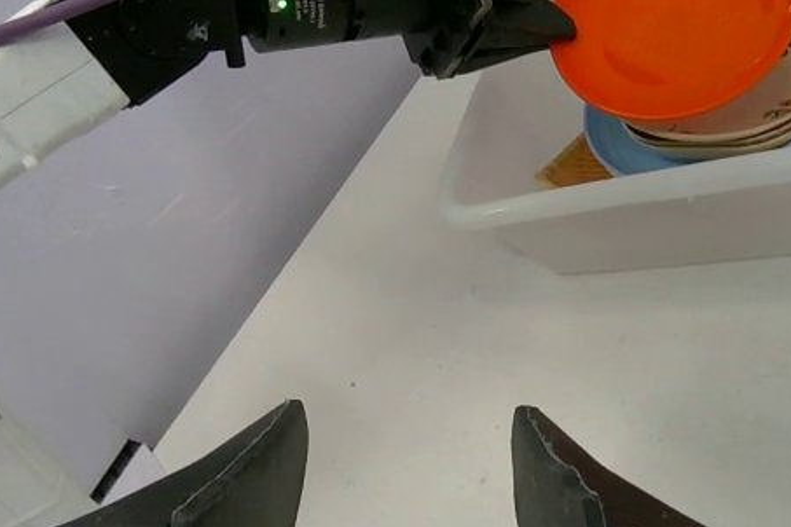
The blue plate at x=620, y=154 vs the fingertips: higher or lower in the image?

higher

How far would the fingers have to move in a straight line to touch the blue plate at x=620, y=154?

40.4 cm

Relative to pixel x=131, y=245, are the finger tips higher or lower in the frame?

lower

